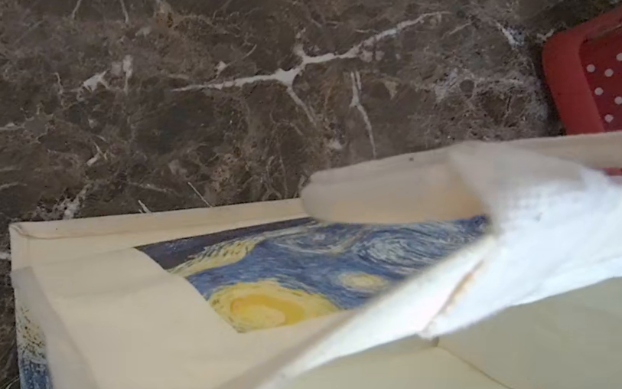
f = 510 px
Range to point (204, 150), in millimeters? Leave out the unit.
390

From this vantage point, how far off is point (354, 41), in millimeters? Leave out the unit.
485

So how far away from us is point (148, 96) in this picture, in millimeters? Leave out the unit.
370

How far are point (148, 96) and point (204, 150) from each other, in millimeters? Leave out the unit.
58

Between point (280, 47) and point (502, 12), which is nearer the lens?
point (280, 47)

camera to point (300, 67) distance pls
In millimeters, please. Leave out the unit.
450

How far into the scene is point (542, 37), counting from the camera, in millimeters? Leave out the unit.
613

